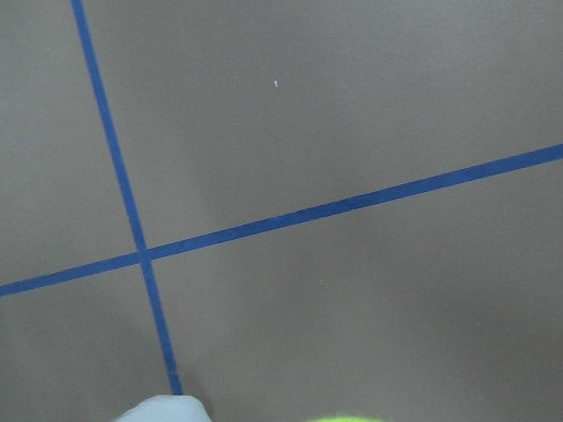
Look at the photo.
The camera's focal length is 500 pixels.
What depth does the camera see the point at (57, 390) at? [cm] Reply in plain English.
From where the picture was taken, the point at (57, 390) is about 49.9 cm away.
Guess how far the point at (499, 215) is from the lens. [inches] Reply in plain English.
The depth of the point at (499, 215) is 14.7 in.
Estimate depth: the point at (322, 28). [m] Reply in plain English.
The z-distance from the camera to the point at (322, 28) is 0.414 m.
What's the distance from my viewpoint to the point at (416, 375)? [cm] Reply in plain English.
In this image, the depth of the point at (416, 375) is roughly 39.4 cm.
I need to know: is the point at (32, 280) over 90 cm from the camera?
no
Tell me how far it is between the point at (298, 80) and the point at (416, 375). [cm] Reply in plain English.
Straight-line distance, the point at (298, 80) to the point at (416, 375): 25.9 cm.
